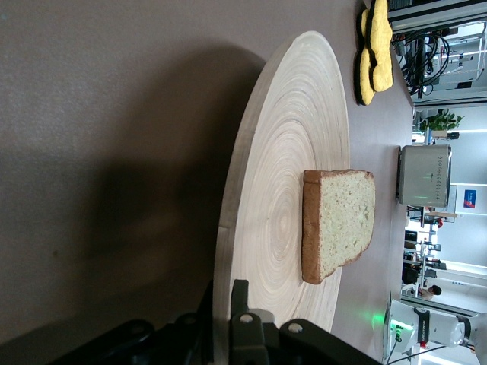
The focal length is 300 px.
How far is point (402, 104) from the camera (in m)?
1.21
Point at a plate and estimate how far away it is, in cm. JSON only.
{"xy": [281, 153], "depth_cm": 24.4}
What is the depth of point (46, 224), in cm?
11.3
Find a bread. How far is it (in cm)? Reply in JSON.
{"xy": [342, 220], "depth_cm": 31.5}
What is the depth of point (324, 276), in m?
0.30
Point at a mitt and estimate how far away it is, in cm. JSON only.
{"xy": [374, 50], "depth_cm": 52.5}
